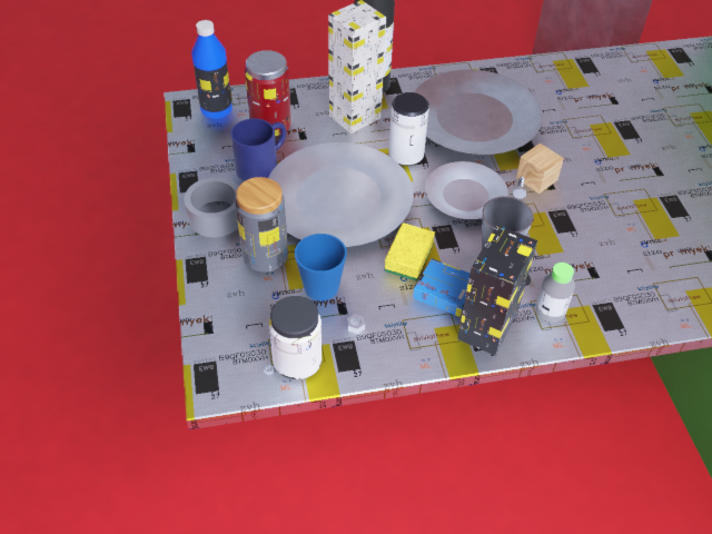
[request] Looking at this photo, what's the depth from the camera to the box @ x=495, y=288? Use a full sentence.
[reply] Judging by eye, the box @ x=495, y=288 is 1.14 m from the camera.
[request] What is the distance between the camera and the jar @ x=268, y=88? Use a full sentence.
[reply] The range from the camera to the jar @ x=268, y=88 is 1.47 m.
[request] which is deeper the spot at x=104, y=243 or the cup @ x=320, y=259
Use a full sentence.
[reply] Seen from the camera, of the spot at x=104, y=243 and the cup @ x=320, y=259 the further one is the spot at x=104, y=243.
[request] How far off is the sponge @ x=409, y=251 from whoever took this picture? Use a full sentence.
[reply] The z-distance from the camera to the sponge @ x=409, y=251 is 1.34 m.
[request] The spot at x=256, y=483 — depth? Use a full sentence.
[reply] The range from the camera to the spot at x=256, y=483 is 2.04 m.
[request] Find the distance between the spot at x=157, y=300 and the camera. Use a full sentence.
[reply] Along the camera's viewing axis, the spot at x=157, y=300 is 2.40 m out.
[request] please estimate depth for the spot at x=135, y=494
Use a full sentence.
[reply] The spot at x=135, y=494 lies at roughly 2.01 m from the camera.
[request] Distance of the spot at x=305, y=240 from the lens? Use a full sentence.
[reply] Looking through the camera, the spot at x=305, y=240 is about 1.28 m away.
